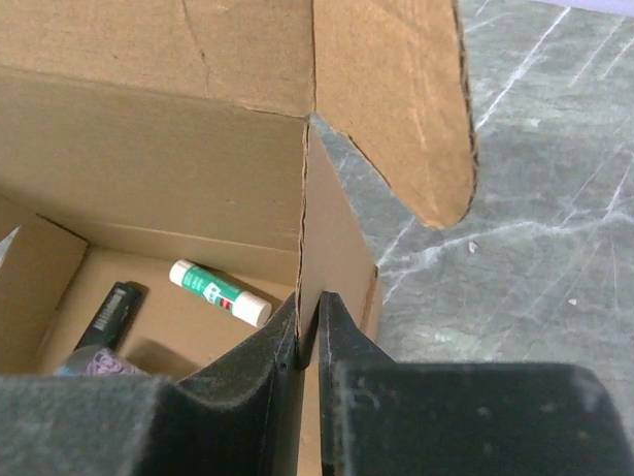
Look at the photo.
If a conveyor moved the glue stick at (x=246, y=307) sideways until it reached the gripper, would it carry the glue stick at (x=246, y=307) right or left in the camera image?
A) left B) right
B

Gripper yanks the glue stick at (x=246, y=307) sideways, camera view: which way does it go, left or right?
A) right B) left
A

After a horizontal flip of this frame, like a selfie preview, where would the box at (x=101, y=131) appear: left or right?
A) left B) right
B

